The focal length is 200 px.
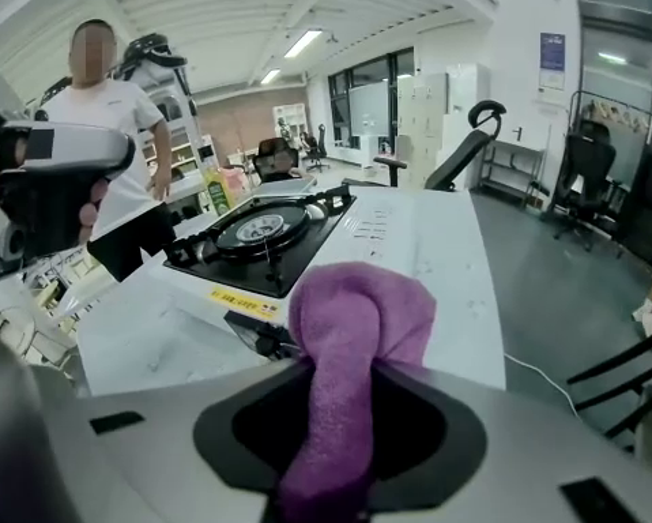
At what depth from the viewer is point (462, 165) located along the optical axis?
70.8 centimetres

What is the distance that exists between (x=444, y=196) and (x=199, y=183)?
1420 mm

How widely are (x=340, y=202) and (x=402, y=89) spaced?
3547 millimetres

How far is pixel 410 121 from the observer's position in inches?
103.85

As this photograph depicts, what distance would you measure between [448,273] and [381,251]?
135 millimetres

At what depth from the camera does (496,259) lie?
1310 millimetres

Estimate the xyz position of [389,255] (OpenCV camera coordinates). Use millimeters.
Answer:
(59, -6, 185)

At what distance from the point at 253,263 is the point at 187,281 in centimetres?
8.4

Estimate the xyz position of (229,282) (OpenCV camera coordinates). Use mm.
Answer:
(-95, 21, 194)

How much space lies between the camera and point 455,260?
27.1 cm

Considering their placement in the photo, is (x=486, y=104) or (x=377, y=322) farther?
(x=486, y=104)

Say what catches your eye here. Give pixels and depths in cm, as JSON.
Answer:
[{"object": "cloth", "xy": [360, 309], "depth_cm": 9.6}, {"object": "stove", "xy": [264, 228], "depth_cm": 29.3}]

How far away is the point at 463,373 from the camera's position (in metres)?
0.150

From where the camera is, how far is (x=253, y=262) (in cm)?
21.6

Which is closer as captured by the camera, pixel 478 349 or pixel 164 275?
pixel 478 349

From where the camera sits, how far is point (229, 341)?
231 mm

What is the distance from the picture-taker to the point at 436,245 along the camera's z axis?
12.20 inches

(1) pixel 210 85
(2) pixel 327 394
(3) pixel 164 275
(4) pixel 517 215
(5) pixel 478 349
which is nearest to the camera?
(2) pixel 327 394
